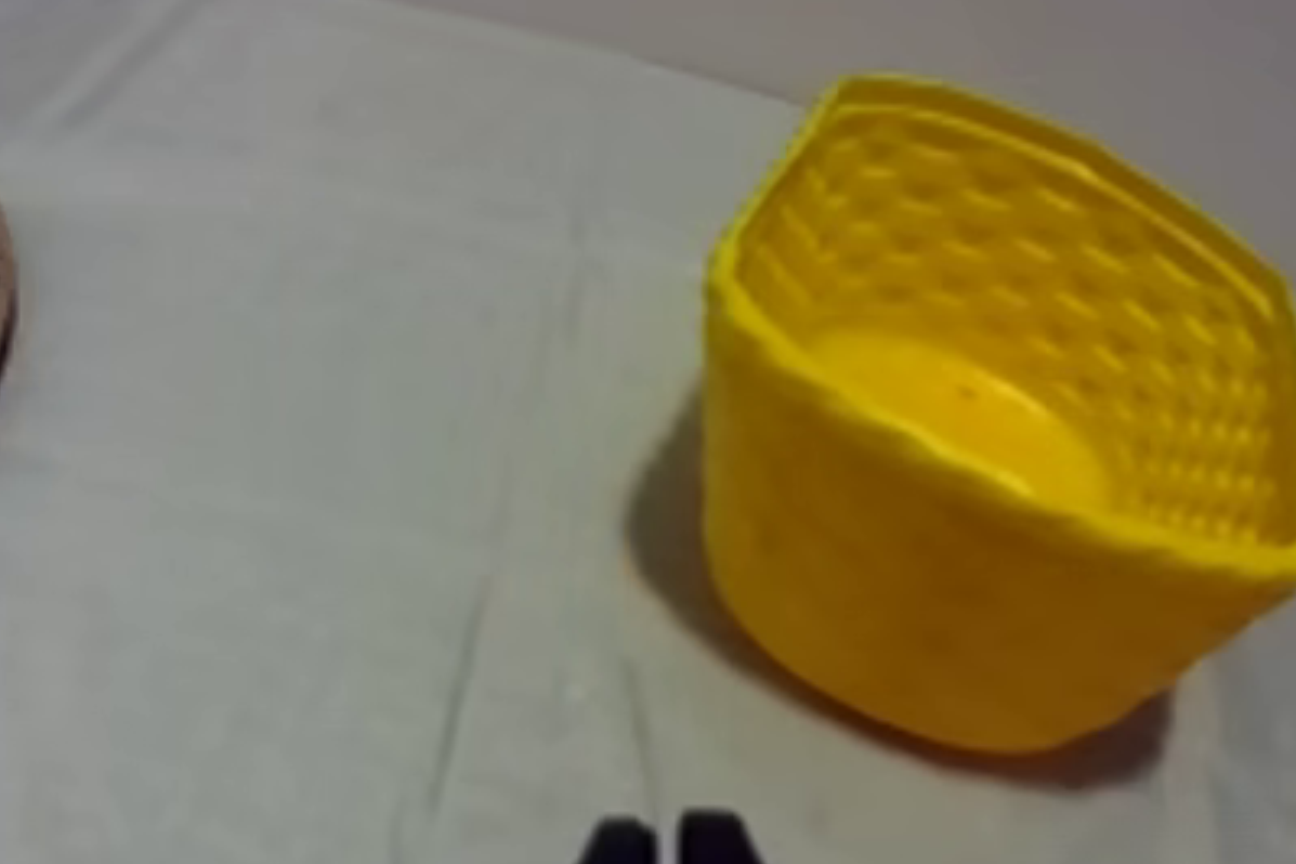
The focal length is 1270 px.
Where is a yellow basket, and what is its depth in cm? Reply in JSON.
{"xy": [1018, 501], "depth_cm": 27.3}
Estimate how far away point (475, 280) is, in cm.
43.9
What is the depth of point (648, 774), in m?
0.320
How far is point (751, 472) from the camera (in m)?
0.313
